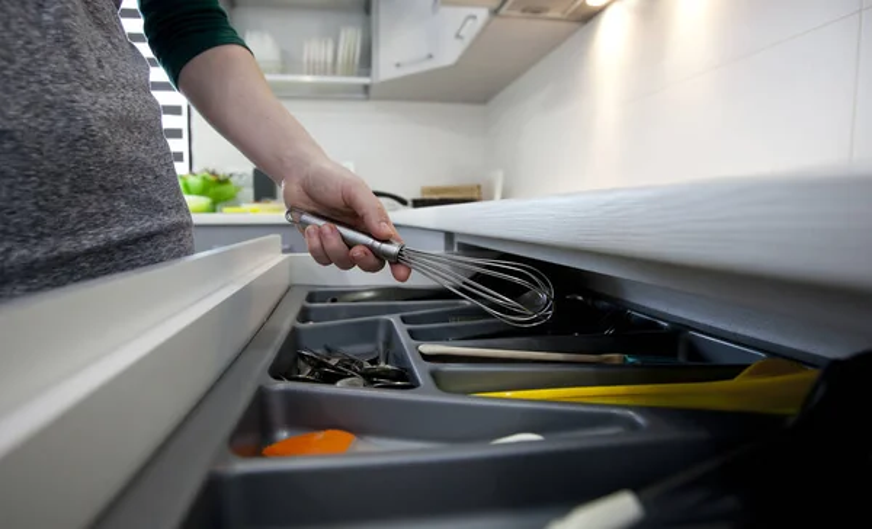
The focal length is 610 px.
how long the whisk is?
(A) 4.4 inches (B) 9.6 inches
(B)
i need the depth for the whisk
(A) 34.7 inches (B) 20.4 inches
(B)
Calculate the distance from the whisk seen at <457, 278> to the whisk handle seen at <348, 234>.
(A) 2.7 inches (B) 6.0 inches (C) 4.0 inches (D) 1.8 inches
(C)
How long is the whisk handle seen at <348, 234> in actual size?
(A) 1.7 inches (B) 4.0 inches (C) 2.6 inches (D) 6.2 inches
(B)
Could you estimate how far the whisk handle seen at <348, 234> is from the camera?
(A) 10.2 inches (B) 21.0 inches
(B)
